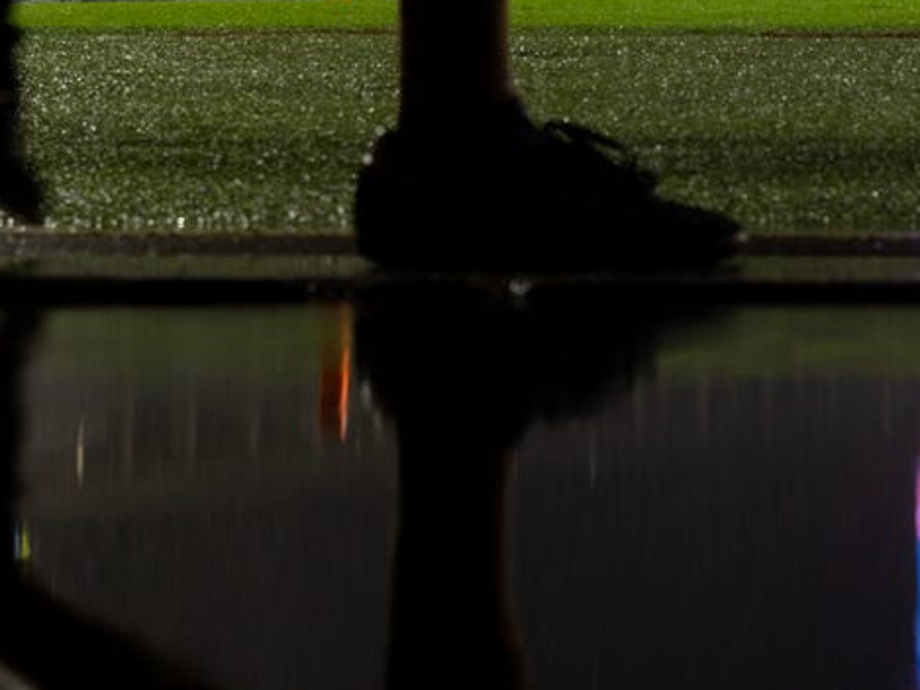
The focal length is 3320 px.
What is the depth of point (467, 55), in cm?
257.5
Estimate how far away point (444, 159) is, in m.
2.584
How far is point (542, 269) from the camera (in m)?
2.602
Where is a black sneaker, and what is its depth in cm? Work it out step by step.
Position in the image: (526, 208)
Edges: (357, 195), (738, 226)
Apparent size = sqrt((738 - 357)**2 + (226 - 195)**2) = 382 px
Actual size ~ 30.0 cm
Distance = focal length * actual size / apparent size = 3320 * 30.0 / 382 = 260.7 cm
